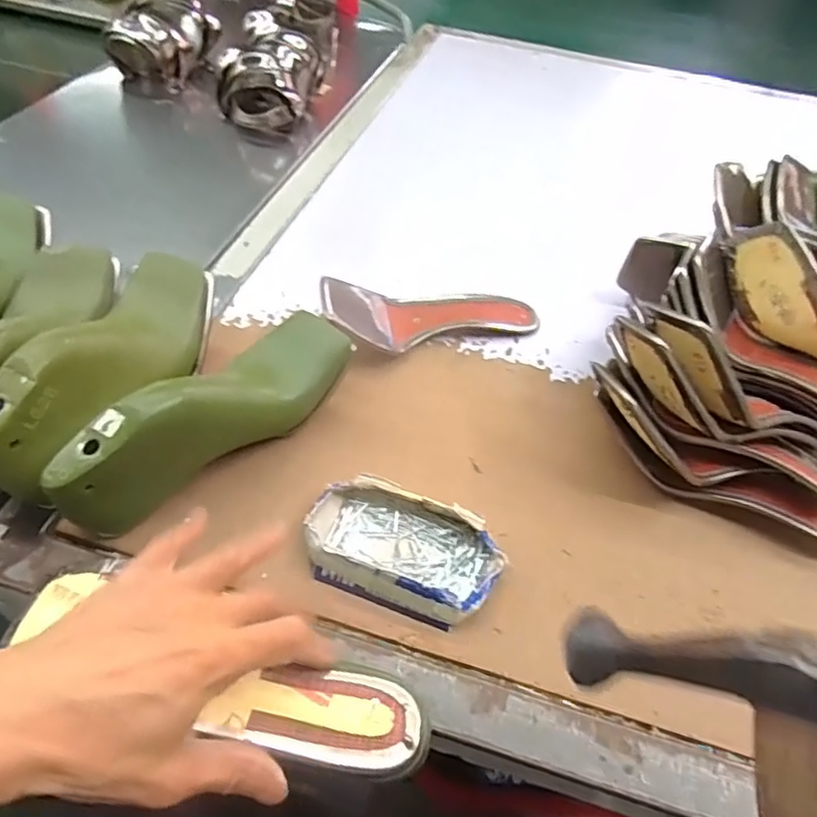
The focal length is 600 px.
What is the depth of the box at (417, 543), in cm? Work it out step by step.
Opposite edges: (308, 513), (494, 586)
Real span ~ 14.1 cm
Span in the image = sqrt((494 - 308)**2 + (586 - 513)**2) = 200 px
Depth = focal length * real span / span in the image = 600 * 14.1 / 200 = 42.3 cm
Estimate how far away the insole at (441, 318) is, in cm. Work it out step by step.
Opposite edges: (322, 304), (538, 329)
Real span ~ 20.7 cm
Span in the image = sqrt((538 - 322)**2 + (329 - 304)**2) = 217 px
Depth = focal length * real span / span in the image = 600 * 20.7 / 217 = 57.2 cm
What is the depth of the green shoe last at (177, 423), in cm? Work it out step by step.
Opposite edges: (55, 508), (342, 331)
Real span ~ 24.4 cm
Span in the image = sqrt((342 - 55)**2 + (508 - 331)**2) = 337 px
Depth = focal length * real span / span in the image = 600 * 24.4 / 337 = 43.4 cm
